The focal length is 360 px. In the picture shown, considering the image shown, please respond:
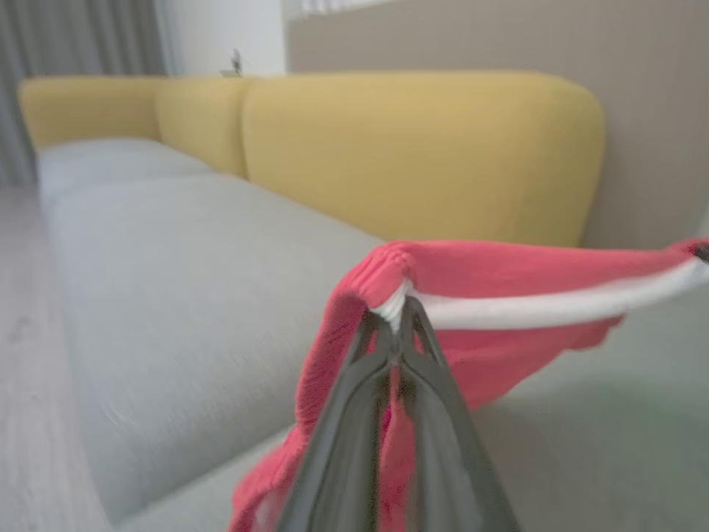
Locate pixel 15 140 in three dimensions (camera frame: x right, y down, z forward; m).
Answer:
(-2.277, -0.844, 2.606)

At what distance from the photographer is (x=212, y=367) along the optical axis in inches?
16.87

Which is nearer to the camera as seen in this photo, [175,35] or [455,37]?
[455,37]

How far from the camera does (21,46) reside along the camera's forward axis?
246.9 centimetres

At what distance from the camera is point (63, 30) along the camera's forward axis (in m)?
2.565

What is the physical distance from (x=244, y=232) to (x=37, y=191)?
2394 mm

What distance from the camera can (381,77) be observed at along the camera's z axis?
86.3cm

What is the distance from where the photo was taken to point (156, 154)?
1650 millimetres

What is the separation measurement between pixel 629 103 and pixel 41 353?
1.509 m

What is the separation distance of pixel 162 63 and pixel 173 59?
277mm

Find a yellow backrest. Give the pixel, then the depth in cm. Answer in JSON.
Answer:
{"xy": [425, 147], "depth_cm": 70.3}

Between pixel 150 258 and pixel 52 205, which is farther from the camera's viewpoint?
pixel 52 205

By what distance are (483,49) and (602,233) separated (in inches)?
21.16

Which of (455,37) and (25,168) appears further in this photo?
(25,168)

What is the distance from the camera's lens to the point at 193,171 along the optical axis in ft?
4.560

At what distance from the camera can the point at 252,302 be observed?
1.736ft

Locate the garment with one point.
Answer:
(513,274)

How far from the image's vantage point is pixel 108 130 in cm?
217.1

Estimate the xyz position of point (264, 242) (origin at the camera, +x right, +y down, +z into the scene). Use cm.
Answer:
(-17.0, -4.4, 72.1)
